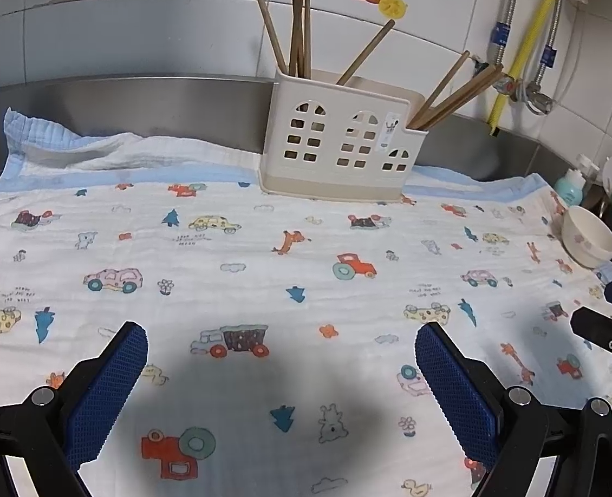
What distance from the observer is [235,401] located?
0.193m

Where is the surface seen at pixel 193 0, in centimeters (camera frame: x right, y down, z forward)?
(-13.1, -29.8, 30.3)

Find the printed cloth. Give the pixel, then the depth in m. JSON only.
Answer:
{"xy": [256, 254], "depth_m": 0.303}

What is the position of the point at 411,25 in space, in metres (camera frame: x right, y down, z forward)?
(0.162, -0.323, 0.395)

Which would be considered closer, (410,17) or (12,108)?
(12,108)

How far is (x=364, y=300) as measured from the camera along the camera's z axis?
28.6 cm

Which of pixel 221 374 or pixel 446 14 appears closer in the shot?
pixel 221 374

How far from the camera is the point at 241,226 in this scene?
32.8 centimetres

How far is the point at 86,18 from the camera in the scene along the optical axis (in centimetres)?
26.8

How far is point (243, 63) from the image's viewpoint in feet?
1.244

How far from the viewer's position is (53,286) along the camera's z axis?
214 millimetres

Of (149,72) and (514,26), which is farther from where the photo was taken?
(514,26)

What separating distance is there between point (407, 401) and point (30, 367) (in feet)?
0.876

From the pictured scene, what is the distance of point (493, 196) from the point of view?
1.762ft

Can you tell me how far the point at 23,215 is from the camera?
259 millimetres

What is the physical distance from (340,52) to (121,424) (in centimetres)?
47.8

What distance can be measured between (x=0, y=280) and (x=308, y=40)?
1.174 ft

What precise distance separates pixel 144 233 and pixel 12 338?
15.8 cm
